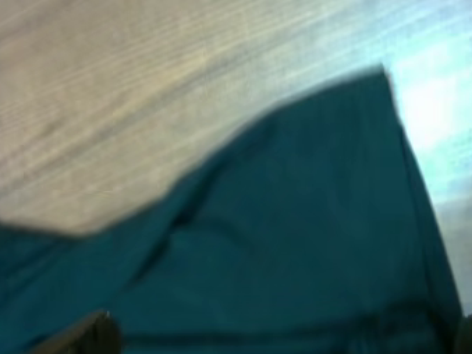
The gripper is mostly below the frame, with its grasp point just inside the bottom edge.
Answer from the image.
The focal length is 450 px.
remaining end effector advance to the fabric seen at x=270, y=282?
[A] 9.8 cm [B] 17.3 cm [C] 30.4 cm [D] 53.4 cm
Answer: B
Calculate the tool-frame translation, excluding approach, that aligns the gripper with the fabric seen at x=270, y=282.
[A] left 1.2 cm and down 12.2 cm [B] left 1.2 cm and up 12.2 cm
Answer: A
